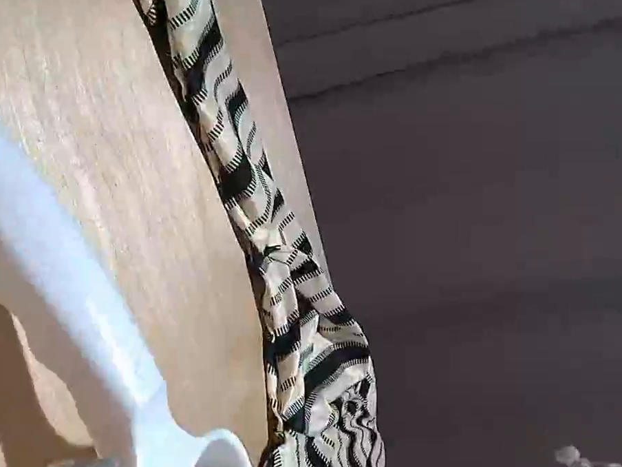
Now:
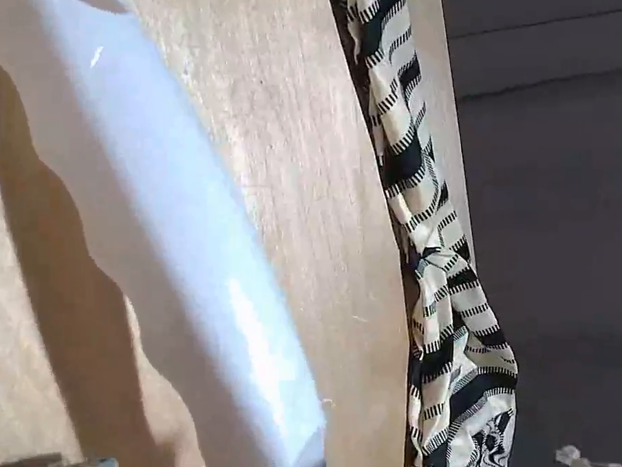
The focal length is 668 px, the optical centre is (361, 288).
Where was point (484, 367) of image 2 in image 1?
[339, 343]
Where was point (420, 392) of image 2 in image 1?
[275, 369]
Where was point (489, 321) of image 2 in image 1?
[335, 302]
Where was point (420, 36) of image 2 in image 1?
[245, 62]
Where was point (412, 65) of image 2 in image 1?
[237, 93]
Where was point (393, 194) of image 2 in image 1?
[231, 206]
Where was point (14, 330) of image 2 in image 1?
out of view
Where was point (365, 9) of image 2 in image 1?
[187, 58]
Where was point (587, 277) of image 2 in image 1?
[443, 249]
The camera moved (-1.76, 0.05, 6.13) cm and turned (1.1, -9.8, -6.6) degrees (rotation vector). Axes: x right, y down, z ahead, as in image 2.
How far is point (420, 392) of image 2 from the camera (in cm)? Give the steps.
In image 1: (275, 369)
Lens distortion: small
Without the rotation = (275, 369) rotated by (-1.1, 9.8, 6.6) degrees = (380, 377)
Disparity in x = 380 - 420 = -40 px
Pixels from centre = 380 - 361 = 19 px
Depth = (focal length * move right - pixels from centre * move ahead) / disparity = (668 * (-1.76) - 19 * 6.13) / (-40) = (-1175.68 - 116.47) / (-40) = -1292.15 / (-40) = 32.3 cm
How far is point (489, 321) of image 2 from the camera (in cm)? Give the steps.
In image 1: (335, 302)
Lens distortion: small
Without the rotation = (335, 302) rotated by (-1.1, 9.8, 6.6) degrees = (447, 319)
Disparity in x = 447 - 489 = -42 px
Pixels from centre = 447 - 361 = 86 px
Depth = (focal length * move right - pixels from centre * move ahead) / disparity = (668 * (-1.76) - 86 * 6.13) / (-42) = (-1175.68 - 527.18) / (-42) = -1702.86 / (-42) = 40.5 cm
